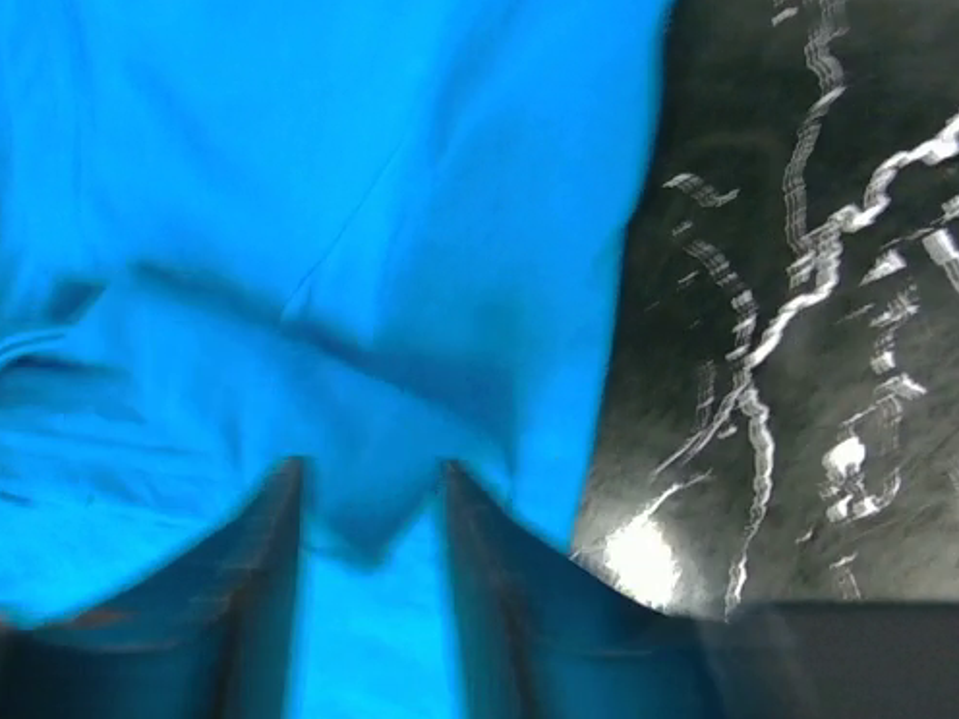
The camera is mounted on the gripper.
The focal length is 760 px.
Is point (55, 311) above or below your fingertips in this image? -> Above.
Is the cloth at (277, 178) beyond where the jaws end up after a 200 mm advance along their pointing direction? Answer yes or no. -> No.
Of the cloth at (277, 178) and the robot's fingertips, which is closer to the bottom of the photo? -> The robot's fingertips.
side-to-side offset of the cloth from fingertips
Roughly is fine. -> 25 mm left.
